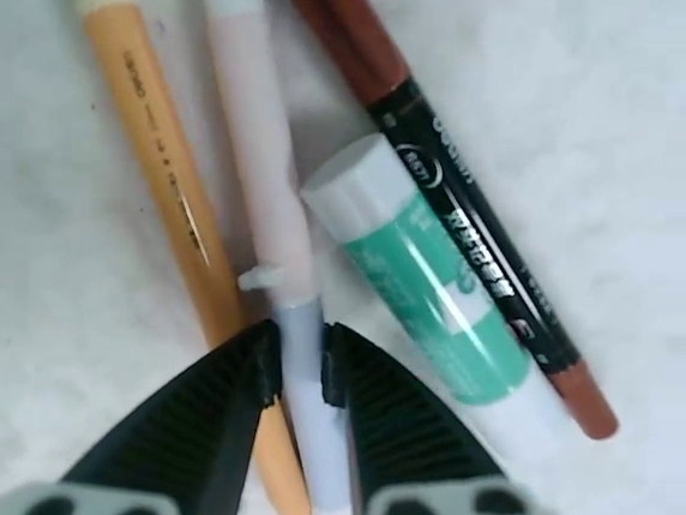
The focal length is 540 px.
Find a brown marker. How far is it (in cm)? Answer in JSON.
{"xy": [330, 0], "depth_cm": 11.3}
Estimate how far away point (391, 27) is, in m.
0.122
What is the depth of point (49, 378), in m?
0.146
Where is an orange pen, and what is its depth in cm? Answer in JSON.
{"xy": [114, 24], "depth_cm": 11.2}
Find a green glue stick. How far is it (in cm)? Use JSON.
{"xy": [362, 195], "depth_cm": 11.4}
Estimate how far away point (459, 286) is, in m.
0.125
